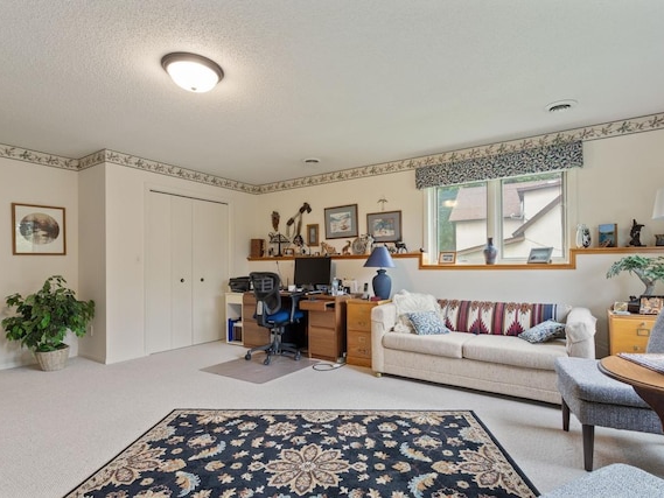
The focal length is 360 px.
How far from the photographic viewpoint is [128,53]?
228 centimetres

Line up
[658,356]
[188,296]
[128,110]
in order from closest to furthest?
[658,356], [128,110], [188,296]

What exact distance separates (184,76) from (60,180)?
10.6 ft

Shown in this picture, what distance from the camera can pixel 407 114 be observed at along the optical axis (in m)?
3.17

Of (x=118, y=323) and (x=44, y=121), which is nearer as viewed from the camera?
(x=44, y=121)

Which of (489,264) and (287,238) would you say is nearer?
(489,264)

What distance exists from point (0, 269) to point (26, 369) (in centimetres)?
111

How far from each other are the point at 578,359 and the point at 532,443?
24.9 inches

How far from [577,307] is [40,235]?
5.84 metres

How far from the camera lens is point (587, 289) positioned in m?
3.34

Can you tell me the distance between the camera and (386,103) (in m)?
2.95

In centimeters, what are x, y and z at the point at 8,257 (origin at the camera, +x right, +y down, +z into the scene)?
(-354, 9, 417)

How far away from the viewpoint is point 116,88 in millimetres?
2753

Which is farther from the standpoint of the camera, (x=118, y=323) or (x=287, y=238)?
(x=287, y=238)

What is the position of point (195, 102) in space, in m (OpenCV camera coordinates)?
(-1.09, -1.18, 2.98)

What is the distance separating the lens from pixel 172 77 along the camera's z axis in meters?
2.46

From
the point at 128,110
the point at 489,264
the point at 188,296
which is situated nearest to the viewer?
the point at 128,110

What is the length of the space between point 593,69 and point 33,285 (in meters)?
5.78

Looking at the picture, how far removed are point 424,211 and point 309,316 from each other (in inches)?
73.4

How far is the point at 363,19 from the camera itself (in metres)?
1.93

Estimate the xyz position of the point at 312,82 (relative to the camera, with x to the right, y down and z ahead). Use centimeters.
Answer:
(-14, -120, 262)

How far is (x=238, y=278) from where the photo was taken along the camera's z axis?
546 cm

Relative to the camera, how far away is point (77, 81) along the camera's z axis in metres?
2.66
